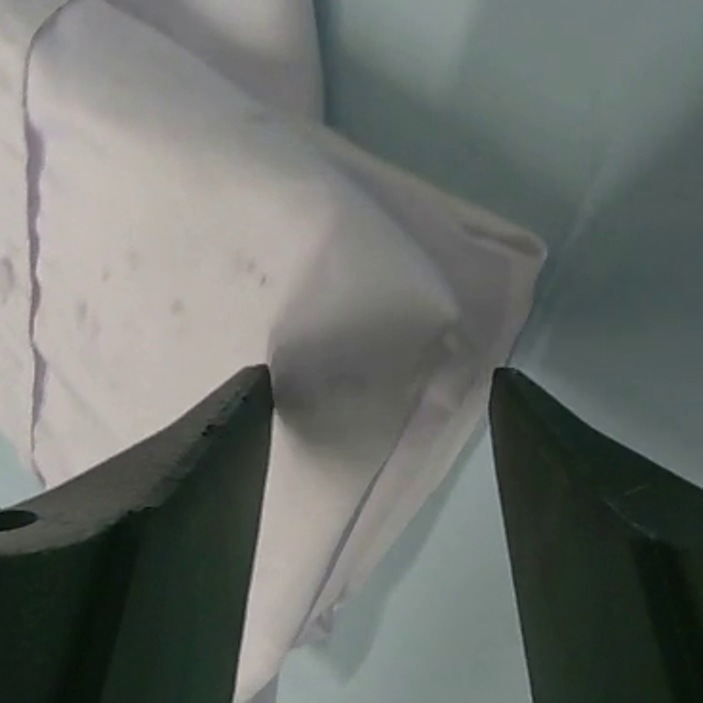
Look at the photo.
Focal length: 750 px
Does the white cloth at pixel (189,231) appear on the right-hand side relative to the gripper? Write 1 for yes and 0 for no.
0

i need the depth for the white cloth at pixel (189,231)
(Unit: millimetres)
177

